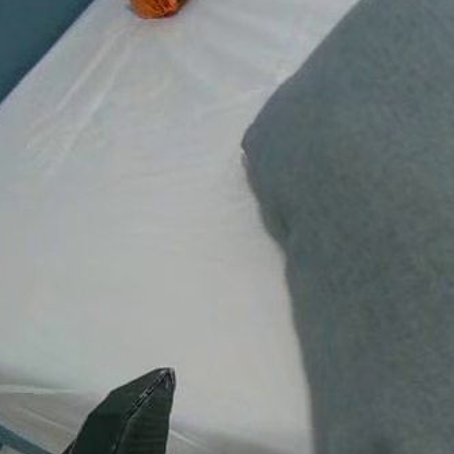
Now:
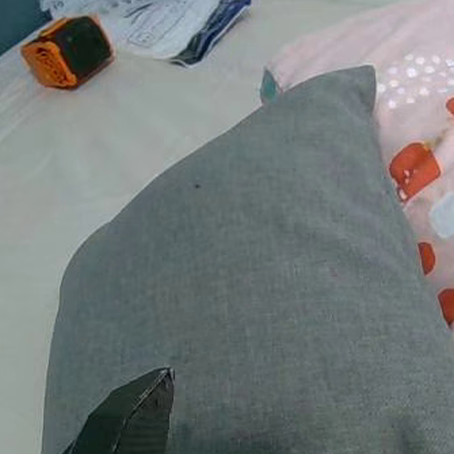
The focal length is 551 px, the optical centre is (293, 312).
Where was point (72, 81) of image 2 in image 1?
[173, 7]
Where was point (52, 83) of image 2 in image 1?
[152, 13]
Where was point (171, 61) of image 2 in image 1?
out of view
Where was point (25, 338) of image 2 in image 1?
[208, 211]
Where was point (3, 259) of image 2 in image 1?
[161, 158]
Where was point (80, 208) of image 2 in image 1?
[219, 106]
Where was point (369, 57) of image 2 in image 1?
out of view
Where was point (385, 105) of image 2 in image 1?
out of view
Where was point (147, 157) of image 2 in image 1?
[268, 55]
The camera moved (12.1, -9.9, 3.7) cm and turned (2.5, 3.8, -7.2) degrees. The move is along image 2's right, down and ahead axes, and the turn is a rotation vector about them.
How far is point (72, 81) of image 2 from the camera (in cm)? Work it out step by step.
In image 1: (173, 7)
Lens distortion: small
Corrected for the turn = (173, 7) rotated by (-2.5, -3.8, 7.2) degrees = (175, 19)
Disparity in x = 175 - 72 = 103 px
Pixels from centre = 175 - 293 = -118 px
Depth = (focal length * move right - pixels from centre * move ahead) / disparity = (551 * 12.1 - (-118) * 3.7) / 103 = (6667.1 - (-436.6)) / 103 = 7103.7 / 103 = 69.0 cm
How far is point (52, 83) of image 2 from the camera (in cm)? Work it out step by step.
In image 1: (152, 13)
Lens distortion: small
Corrected for the turn = (152, 13) rotated by (-2.5, -3.8, 7.2) degrees = (153, 21)
Disparity in x = 153 - 52 = 101 px
Pixels from centre = 153 - 293 = -140 px
Depth = (focal length * move right - pixels from centre * move ahead) / disparity = (551 * 12.1 - (-140) * 3.7) / 101 = (6667.1 - (-518)) / 101 = 7185.1 / 101 = 71.1 cm
